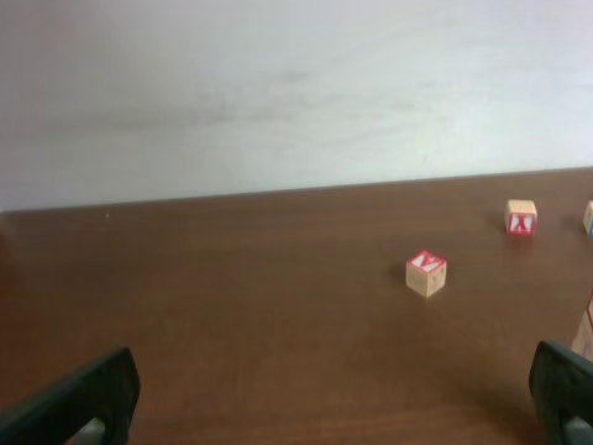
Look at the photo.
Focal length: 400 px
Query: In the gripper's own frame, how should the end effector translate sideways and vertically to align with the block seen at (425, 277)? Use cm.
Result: right by 8.8, down by 15.2
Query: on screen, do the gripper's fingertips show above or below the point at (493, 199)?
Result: below
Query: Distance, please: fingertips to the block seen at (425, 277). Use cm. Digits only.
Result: 31.8
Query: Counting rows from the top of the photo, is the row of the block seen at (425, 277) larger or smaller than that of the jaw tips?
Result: smaller
